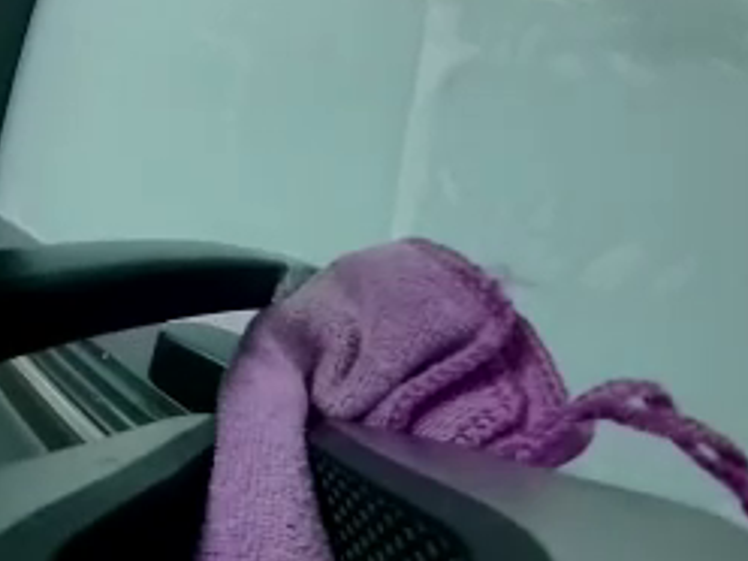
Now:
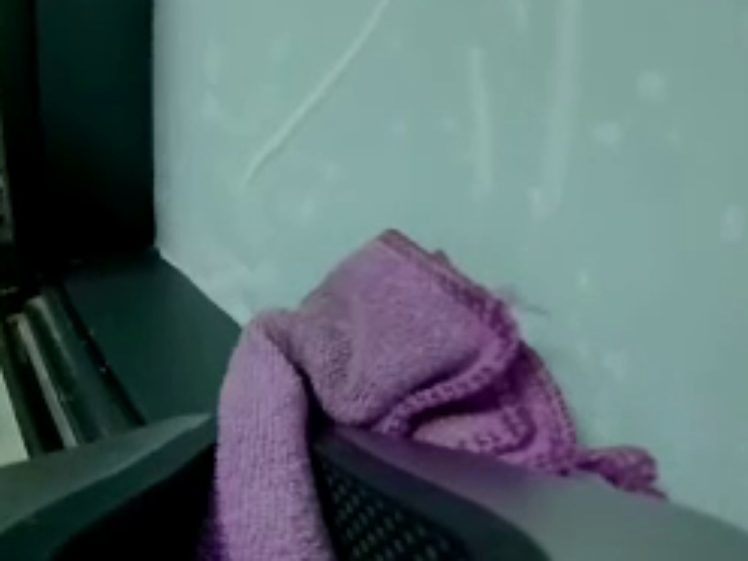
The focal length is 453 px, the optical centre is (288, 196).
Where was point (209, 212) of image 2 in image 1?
[17, 172]
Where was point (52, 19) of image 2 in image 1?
out of view
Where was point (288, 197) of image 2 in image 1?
[46, 152]
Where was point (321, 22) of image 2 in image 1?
[65, 85]
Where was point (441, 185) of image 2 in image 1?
[84, 132]
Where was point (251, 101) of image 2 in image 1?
[41, 116]
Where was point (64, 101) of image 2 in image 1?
out of view
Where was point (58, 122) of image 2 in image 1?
out of view
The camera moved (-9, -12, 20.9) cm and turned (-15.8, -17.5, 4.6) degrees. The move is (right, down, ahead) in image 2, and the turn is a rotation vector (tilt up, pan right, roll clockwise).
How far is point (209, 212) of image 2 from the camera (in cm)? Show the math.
Same point in image 1: (17, 172)
Lens distortion: too large to triangulate
Estimated depth ≈ 18.9 cm
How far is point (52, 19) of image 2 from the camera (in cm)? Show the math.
Same point in image 1: out of view, so can't triangulate
Estimated depth ≈ 18.3 cm
